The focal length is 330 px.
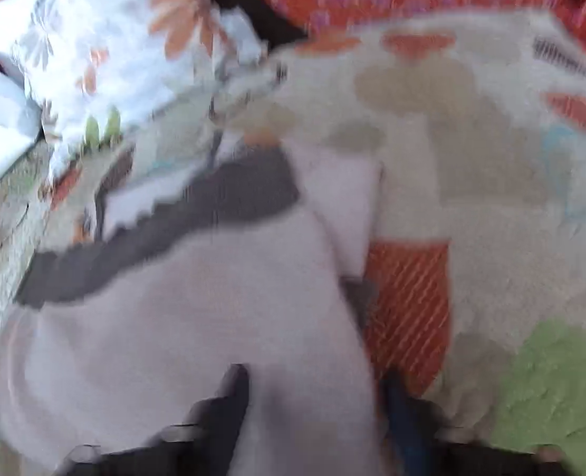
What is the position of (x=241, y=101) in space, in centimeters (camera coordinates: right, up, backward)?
(-5.8, 15.3, -33.6)

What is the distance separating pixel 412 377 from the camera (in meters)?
0.13

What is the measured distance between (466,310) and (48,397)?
260 millimetres

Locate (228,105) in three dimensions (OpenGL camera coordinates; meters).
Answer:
(-0.074, 0.152, -0.343)

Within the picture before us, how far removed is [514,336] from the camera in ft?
0.40

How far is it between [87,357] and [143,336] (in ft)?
0.16

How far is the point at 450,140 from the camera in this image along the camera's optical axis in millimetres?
209

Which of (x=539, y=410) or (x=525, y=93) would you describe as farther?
(x=525, y=93)

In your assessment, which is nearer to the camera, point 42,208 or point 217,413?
point 217,413

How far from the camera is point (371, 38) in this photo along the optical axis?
337 mm

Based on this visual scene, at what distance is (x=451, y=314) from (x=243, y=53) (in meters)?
0.42

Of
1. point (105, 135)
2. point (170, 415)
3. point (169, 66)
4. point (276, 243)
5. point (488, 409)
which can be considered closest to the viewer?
point (488, 409)

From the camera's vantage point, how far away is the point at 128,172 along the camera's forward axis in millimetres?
358

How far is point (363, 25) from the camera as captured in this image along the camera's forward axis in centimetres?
40.7

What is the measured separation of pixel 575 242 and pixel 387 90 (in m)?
0.20

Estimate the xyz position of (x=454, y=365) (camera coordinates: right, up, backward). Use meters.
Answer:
(0.073, -0.056, -0.125)

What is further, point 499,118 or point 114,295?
point 499,118

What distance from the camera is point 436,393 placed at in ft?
0.39

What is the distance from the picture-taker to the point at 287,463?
10.4 cm

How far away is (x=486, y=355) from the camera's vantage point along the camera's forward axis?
12.2cm

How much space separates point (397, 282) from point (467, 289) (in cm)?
3.7

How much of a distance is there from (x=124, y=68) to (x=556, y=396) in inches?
21.71

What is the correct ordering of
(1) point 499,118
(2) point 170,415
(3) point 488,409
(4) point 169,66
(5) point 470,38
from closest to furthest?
1. (3) point 488,409
2. (2) point 170,415
3. (1) point 499,118
4. (5) point 470,38
5. (4) point 169,66
